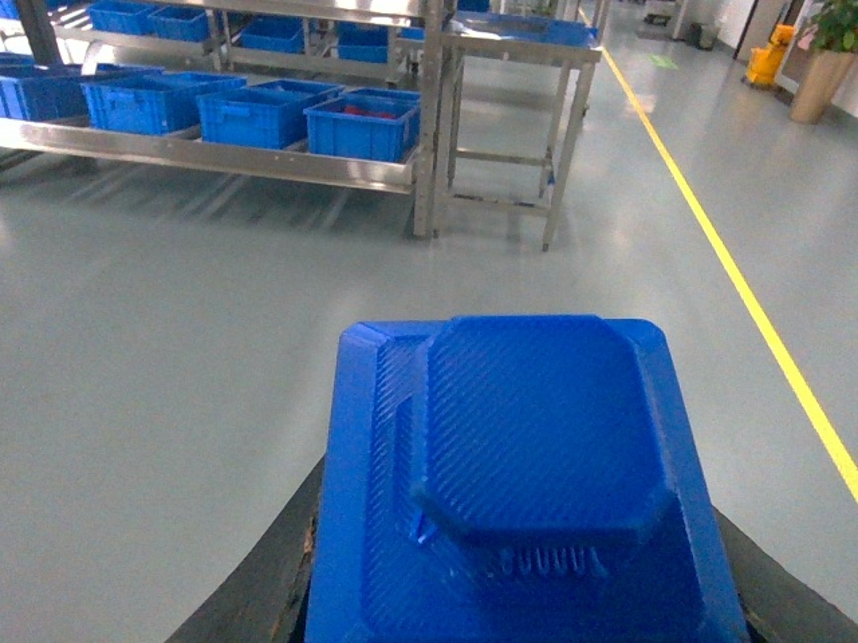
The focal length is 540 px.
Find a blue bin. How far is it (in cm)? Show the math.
Location: (377, 134)
Edge pixels: (309, 121), (411, 132)
Apparent size = sqrt((411 - 309)^2 + (132 - 121)^2) = 103 px
True size: about 37.2 cm
Depth = focal length * true size / apparent size = 540 * 37.2 / 103 = 195.0 cm
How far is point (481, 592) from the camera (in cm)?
6.0
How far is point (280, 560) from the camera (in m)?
0.066
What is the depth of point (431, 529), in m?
0.060
